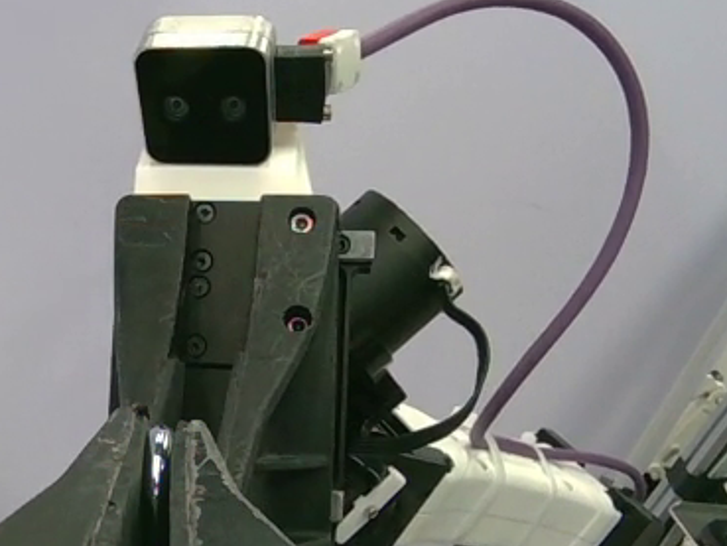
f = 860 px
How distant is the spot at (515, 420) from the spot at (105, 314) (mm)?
416 millimetres
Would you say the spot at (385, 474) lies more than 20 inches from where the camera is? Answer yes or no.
No
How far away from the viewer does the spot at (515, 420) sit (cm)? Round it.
88 centimetres
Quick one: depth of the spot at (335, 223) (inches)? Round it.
10 inches
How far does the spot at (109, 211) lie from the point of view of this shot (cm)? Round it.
77 centimetres
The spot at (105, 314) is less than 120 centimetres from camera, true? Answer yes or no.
Yes
